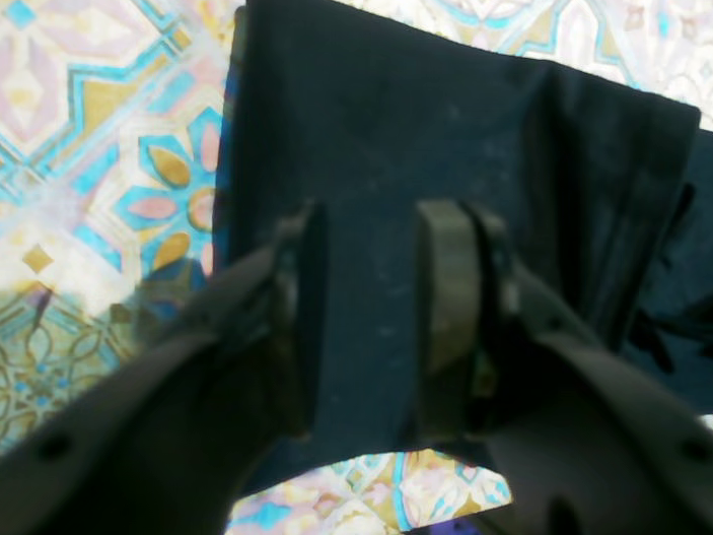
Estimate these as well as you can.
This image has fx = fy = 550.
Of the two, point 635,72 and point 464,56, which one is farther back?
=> My answer is point 635,72.
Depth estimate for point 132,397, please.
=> I'd say 7.1 cm.
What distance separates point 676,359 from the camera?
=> Approximately 30.3 cm.
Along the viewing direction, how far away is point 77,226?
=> Looks like 20.4 cm.
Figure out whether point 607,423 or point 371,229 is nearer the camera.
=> point 607,423
